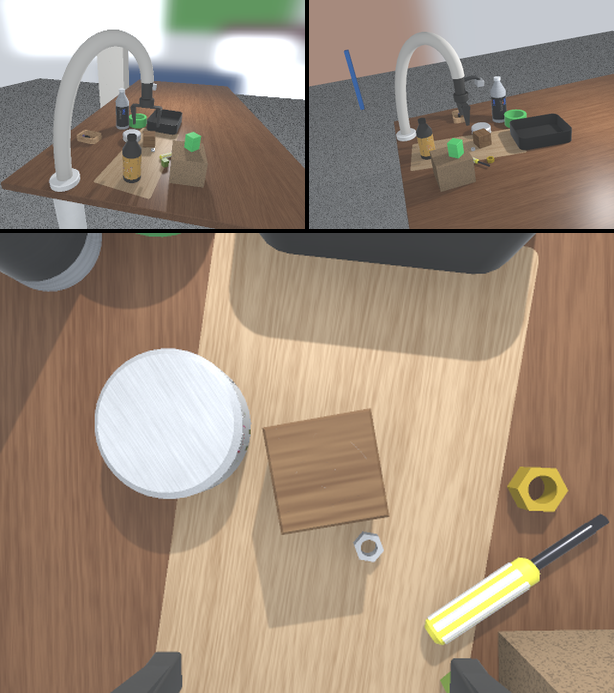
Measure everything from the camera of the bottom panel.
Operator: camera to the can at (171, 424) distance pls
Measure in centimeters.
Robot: About 22.1 cm from the camera.
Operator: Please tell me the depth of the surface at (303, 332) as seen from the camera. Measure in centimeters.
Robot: Looks like 25.2 cm.
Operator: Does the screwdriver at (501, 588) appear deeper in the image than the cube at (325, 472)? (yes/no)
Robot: yes
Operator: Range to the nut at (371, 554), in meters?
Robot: Roughly 0.248 m.
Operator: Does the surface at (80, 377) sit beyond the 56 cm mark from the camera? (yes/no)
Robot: no
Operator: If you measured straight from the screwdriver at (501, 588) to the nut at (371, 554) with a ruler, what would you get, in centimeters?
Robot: Roughly 7.7 cm.
